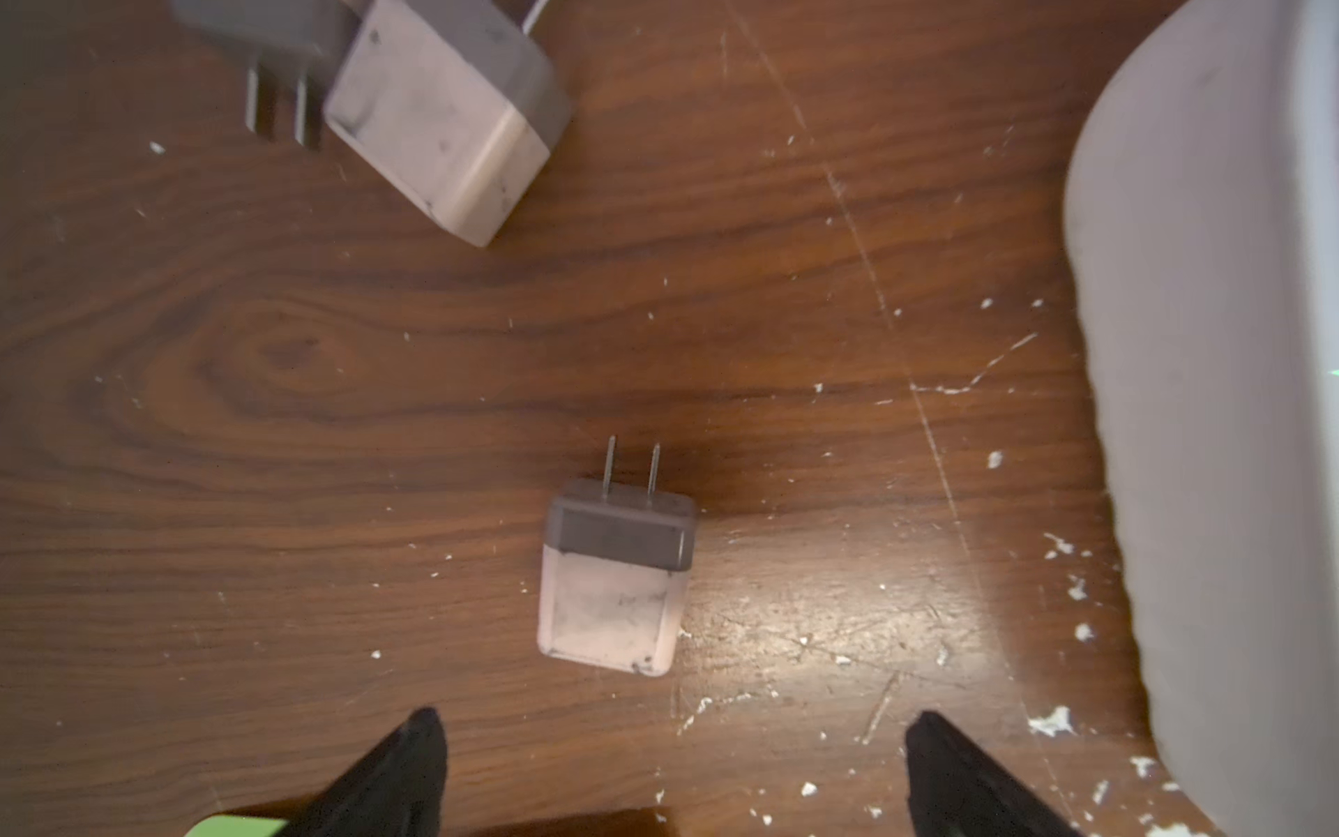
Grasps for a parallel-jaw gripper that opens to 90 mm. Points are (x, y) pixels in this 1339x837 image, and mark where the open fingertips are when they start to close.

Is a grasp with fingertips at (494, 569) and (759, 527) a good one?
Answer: Yes

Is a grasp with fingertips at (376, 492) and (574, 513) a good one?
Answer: No

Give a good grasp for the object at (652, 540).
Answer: [[523, 543], [720, 579]]

